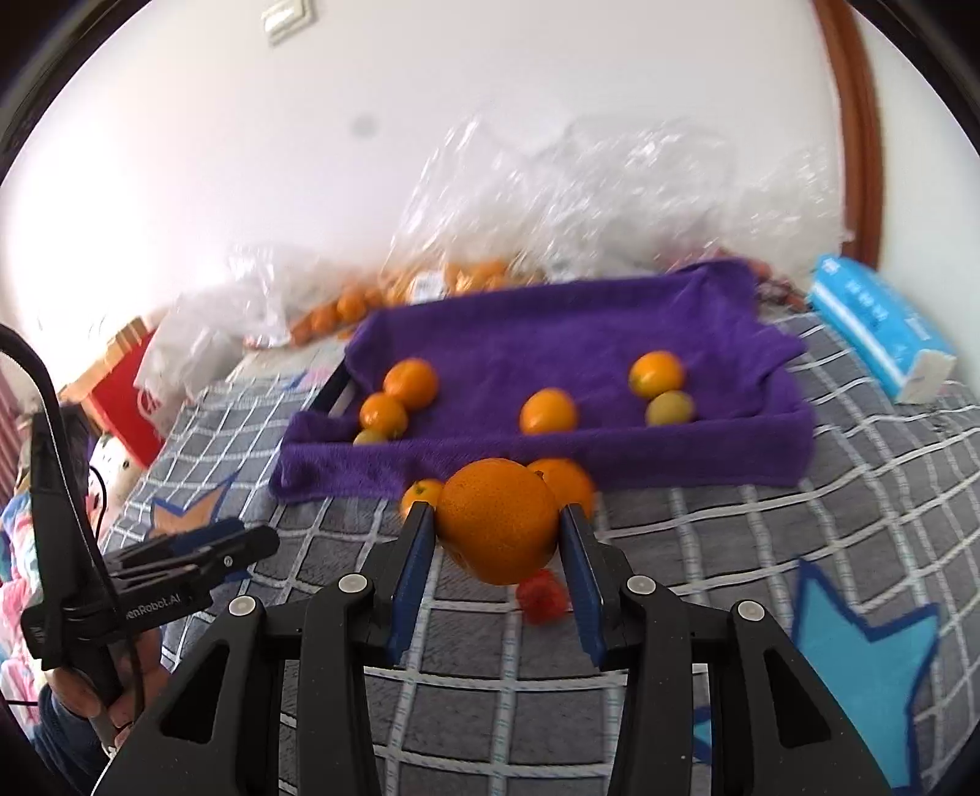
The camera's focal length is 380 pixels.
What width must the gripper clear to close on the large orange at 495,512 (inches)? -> 1.4 in
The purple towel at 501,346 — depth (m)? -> 0.325 m
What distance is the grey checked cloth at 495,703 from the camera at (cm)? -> 12.1 cm
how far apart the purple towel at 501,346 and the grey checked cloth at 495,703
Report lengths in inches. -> 10.6 in
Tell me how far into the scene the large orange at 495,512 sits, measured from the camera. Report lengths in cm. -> 10.3 cm
